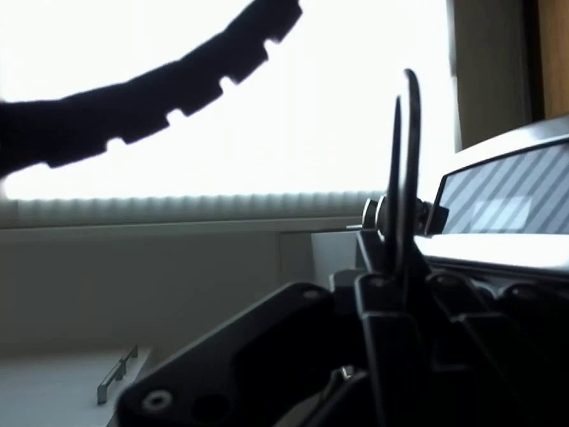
> Of pixel (531,294) and pixel (11,226), which sits deeper in the scene?
pixel (11,226)
> is pixel (37,59) behind pixel (396,250) depth-wise
yes
> Which is farther out, pixel (562,152) or pixel (51,59)?
pixel (51,59)
> Estimate how far from the lens pixel (9,275) is. Answer in cm. Leave out the unit.
143
